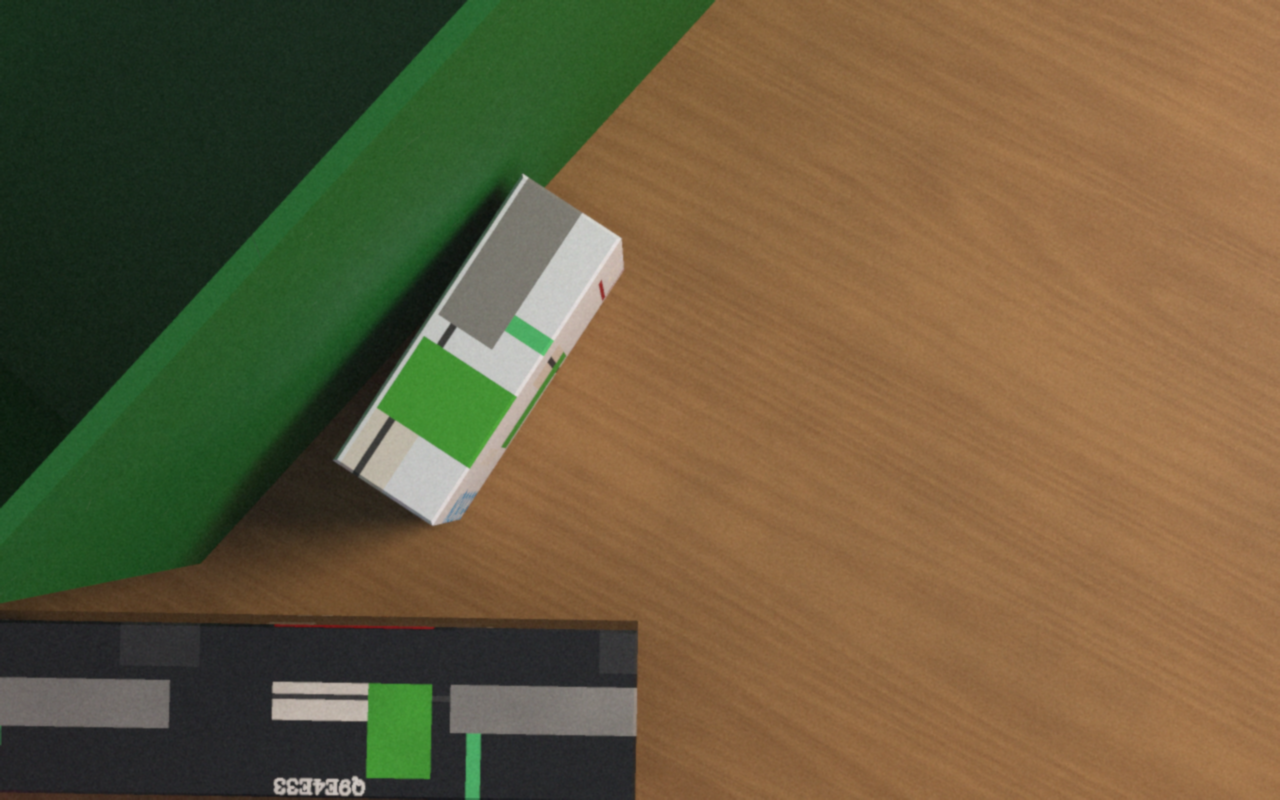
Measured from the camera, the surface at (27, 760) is 543 millimetres away.
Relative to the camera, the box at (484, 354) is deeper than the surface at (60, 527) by 112 millimetres.
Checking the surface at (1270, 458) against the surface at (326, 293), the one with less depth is the surface at (326, 293).
